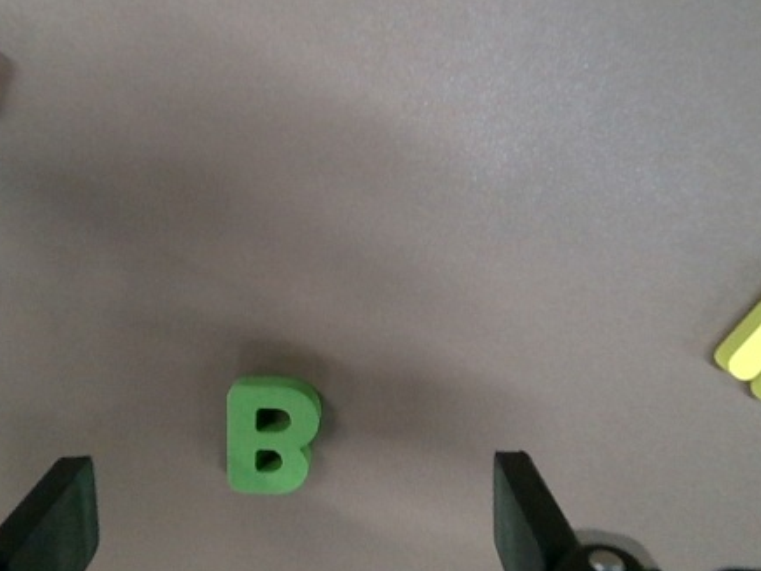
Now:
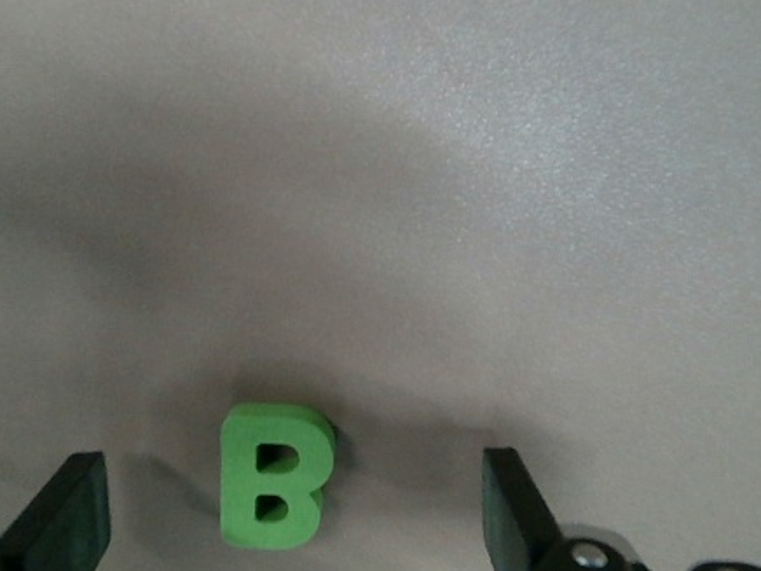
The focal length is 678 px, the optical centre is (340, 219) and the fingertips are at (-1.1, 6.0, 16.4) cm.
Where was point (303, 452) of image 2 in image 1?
[294, 415]
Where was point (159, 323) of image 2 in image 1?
[176, 304]
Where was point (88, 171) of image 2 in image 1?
[117, 183]
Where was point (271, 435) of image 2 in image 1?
[267, 402]
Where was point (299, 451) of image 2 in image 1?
[290, 414]
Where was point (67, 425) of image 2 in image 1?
[98, 389]
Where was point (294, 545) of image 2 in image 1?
[288, 490]
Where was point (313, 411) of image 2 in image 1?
[302, 382]
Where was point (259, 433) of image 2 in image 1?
[257, 400]
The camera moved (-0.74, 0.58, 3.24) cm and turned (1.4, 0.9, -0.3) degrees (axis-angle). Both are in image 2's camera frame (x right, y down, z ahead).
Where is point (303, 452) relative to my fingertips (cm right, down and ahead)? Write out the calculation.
In image 1: (294, 415)
Lens distortion: small
With the camera's turn undone = (294, 415) rotated by (-1.4, -0.9, 0.3) degrees = (282, 433)
Shift in x = 282 - 303 = -21 px
Pixels from centre = 282 - 340 = -58 px
Depth = (focal length * move right - pixels from centre * move ahead) / shift = (678 * (-0.74) - (-58) * 3.24) / (-21) = (-501.72 - (-187.92)) / (-21) = -313.8 / (-21) = 14.9 cm
Right of the camera = (x - centre x) * depth / focal length = (303 - 340) * 14.9 / 678 = -0.8 cm
Down from the camera = (y - centre y) * depth / focal length = (452 - 219) * 14.9 / 678 = 5.1 cm
Offset = (right, down, depth) - fingertips = (-0.8, 5.1, 14.9) - (-1.1, 6.0, 16.4) = (0.3, -0.9, -1.5) cm
Between the fingers? yes
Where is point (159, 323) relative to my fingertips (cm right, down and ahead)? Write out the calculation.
In image 1: (176, 304)
Lens distortion: small
With the camera's turn undone = (176, 304) rotated by (-1.4, -0.9, 0.3) degrees = (164, 320)
Shift in x = 164 - 159 = 5 px, too small to triangulate
Depth by eye ≈ 15.1 cm
Right of the camera = (x - centre x) * depth / focal length = (159 - 340) * 15.1 / 678 = -4.0 cm
Down from the camera = (y - centre y) * depth / focal length = (323 - 219) * 15.1 / 678 = 2.3 cm
Offset = (right, down, depth) - fingertips = (-4.0, 2.3, 15.1) - (-1.1, 6.0, 16.4) = (-2.9, -3.7, -1.3) cm
Between the fingers? no
